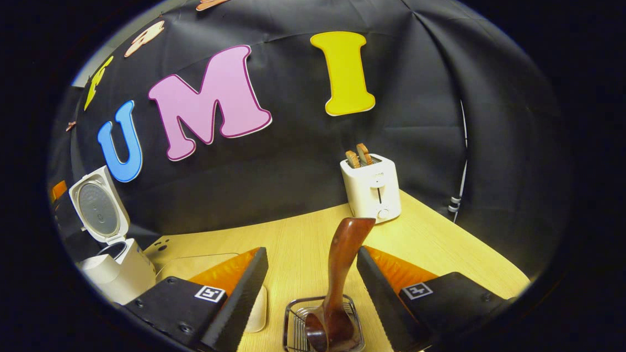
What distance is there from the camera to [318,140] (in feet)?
1.657

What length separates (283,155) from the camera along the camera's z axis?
1.680ft

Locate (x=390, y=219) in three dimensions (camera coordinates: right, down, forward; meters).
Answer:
(0.212, 0.135, 0.439)

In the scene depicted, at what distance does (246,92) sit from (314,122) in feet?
0.691

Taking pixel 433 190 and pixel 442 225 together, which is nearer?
pixel 442 225

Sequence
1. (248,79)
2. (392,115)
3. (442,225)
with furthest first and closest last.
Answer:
(392,115)
(248,79)
(442,225)

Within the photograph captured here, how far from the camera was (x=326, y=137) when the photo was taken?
0.505 m

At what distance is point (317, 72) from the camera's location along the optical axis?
0.403 meters

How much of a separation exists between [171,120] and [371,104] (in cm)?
59.9

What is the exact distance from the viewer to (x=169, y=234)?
600 mm

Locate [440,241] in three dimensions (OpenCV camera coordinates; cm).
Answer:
(27.3, 15.9, 28.3)

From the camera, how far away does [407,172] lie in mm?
552

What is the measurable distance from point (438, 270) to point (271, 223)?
547 millimetres

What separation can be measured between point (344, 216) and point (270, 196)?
25.0 cm

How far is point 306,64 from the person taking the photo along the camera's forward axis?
1.277ft

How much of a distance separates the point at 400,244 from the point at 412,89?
49.4cm

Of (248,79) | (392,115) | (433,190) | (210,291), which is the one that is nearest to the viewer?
(210,291)

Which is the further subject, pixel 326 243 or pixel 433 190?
pixel 433 190

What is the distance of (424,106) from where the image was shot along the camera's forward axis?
0.441 metres

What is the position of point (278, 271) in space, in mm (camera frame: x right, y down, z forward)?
(-74, 243, 340)

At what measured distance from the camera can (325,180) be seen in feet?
1.885

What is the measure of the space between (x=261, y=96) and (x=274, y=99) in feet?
0.122

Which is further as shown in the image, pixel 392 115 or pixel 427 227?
pixel 392 115
